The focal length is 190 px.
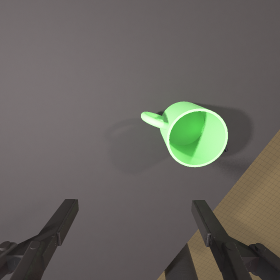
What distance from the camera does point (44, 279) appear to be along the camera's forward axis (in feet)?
1.411

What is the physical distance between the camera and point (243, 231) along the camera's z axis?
1.326 m

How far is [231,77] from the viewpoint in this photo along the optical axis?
0.307 m

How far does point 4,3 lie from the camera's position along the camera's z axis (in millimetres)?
276

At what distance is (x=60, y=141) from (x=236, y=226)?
1.394 meters

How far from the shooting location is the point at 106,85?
0.310 metres

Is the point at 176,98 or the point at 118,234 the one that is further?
the point at 118,234

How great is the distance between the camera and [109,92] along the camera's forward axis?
1.026ft

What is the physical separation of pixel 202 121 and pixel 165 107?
0.220 ft

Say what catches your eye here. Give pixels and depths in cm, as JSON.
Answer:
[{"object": "mug", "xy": [190, 133], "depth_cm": 32.9}]

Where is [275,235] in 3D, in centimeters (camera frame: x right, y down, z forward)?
(94.6, 66.7, 133.9)

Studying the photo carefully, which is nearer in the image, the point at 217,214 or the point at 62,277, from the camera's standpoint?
the point at 62,277

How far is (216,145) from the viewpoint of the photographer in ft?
0.872

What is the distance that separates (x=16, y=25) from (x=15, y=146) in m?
0.192

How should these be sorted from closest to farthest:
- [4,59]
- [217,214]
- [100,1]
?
[100,1] → [4,59] → [217,214]

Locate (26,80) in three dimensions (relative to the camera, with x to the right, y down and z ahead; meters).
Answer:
(-0.181, -0.095, 0.306)

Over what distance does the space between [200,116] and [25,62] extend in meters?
0.293

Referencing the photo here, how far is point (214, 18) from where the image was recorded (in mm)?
283
